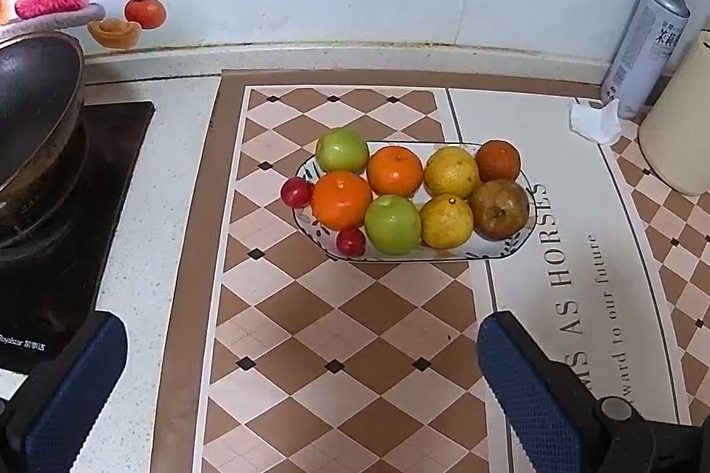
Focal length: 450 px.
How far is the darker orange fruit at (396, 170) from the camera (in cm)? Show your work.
True span ≈ 6.2 cm
Opposite edges: (366, 168), (423, 173)
Apparent span = √((423 - 366)² + (173 - 168)²) = 57 px
Distance = focal length · true span / apparent span = 450 · 6.2 / 57 = 48.9 cm
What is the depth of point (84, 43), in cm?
60.5
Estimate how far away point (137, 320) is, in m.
0.42
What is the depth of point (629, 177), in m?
0.50
